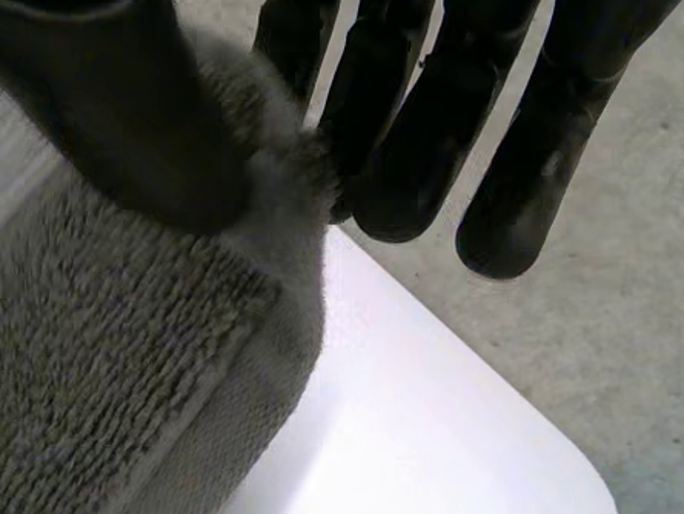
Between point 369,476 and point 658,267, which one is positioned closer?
point 369,476

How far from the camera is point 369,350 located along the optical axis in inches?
16.32

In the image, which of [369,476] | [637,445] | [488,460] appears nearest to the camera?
[369,476]

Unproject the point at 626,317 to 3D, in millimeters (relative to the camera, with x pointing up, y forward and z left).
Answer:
(-53, 536, -247)

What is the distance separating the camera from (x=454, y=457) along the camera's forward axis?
0.376m

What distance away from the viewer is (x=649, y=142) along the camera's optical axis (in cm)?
50.0

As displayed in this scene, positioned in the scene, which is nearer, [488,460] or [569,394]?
[488,460]

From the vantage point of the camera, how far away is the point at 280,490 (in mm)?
247

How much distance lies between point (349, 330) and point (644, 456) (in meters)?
0.333

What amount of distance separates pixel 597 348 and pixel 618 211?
0.124m

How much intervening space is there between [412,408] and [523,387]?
22.4cm

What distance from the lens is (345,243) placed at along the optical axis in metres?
0.557

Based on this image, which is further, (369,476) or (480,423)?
(480,423)

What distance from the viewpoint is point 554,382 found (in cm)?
56.5

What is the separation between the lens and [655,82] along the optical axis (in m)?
0.489

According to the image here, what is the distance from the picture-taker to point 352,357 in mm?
389

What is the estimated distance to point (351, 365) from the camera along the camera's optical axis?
0.379 meters

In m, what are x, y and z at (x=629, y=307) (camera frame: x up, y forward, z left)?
(-0.044, 0.534, -0.249)

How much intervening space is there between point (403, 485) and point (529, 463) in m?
0.184

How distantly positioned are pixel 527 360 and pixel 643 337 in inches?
3.89

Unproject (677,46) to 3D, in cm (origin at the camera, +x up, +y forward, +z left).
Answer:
(16.2, 48.0, -25.9)

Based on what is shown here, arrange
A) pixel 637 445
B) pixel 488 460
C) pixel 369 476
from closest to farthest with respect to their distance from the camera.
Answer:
pixel 369 476
pixel 488 460
pixel 637 445

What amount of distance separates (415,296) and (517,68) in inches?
8.59
